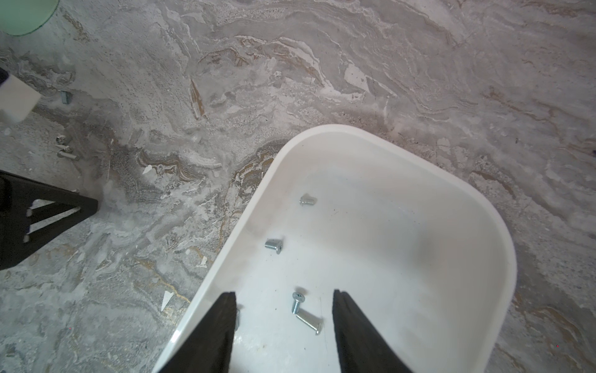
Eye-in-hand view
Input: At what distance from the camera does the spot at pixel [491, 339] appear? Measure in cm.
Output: 12.0 cm
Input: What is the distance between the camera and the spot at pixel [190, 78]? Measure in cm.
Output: 26.3 cm
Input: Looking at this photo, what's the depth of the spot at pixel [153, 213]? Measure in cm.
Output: 23.2 cm
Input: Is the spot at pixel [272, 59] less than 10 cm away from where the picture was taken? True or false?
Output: false
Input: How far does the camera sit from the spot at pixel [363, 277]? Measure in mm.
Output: 193 mm
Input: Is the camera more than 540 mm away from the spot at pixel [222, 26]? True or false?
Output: false
